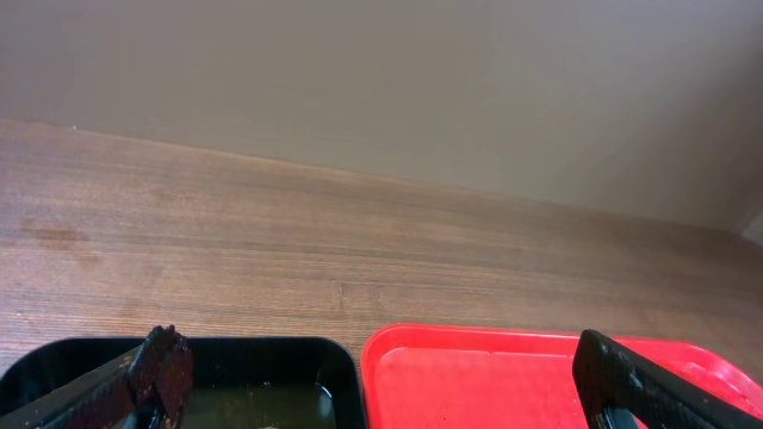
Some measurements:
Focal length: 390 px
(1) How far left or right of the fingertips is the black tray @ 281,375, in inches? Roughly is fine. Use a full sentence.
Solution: With respect to the gripper tips, the lateral displacement of the black tray @ 281,375 is 3 inches left.
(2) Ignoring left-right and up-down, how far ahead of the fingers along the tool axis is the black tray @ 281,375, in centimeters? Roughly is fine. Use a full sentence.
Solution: In the gripper's forward direction, the gap from the tips to the black tray @ 281,375 measures 12 centimeters.
